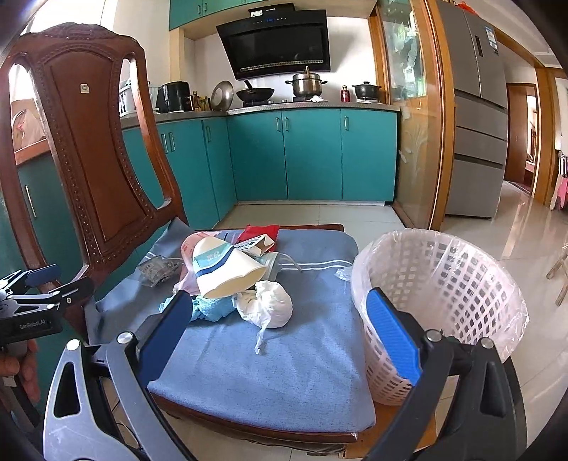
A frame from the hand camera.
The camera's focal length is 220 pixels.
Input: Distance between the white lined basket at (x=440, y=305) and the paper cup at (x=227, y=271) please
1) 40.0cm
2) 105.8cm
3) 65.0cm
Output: 1)
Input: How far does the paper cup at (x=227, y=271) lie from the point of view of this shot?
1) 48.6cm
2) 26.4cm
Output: 2)
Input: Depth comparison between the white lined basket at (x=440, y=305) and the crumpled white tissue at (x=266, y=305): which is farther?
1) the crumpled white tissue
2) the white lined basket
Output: 2)
